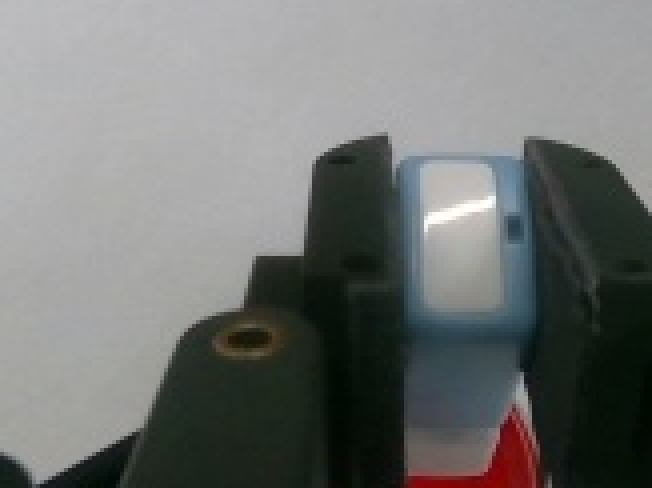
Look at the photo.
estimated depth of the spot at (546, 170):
105mm.
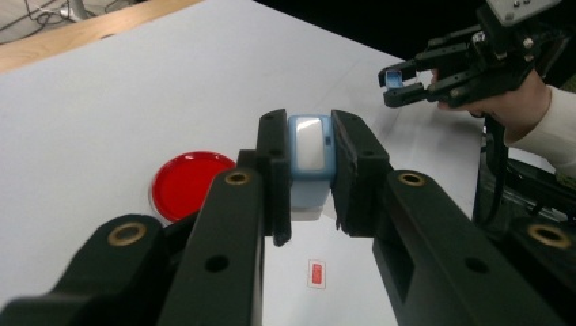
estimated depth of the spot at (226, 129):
314mm.
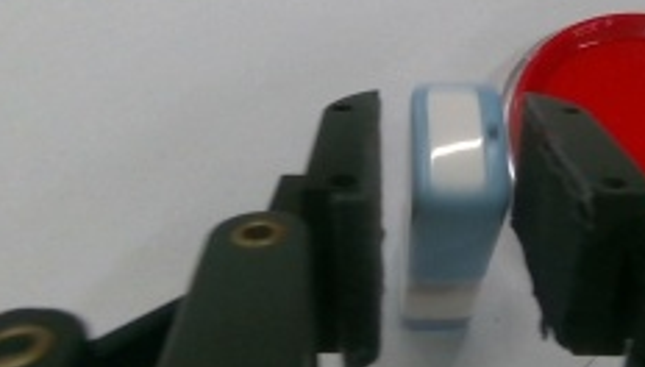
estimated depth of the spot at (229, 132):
166mm.
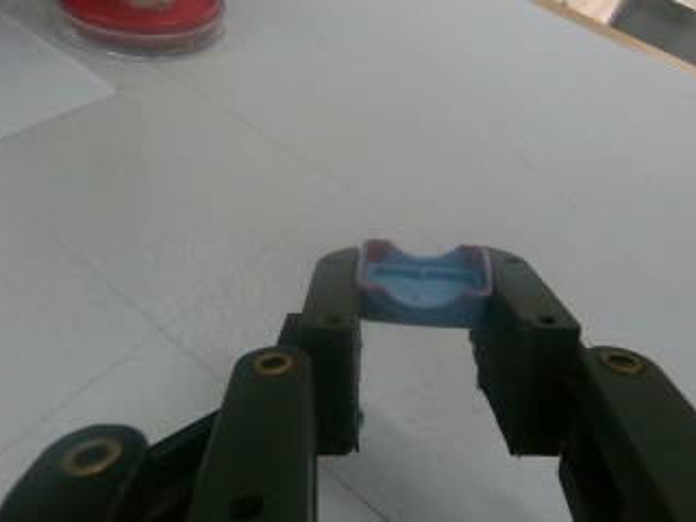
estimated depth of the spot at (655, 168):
248mm.
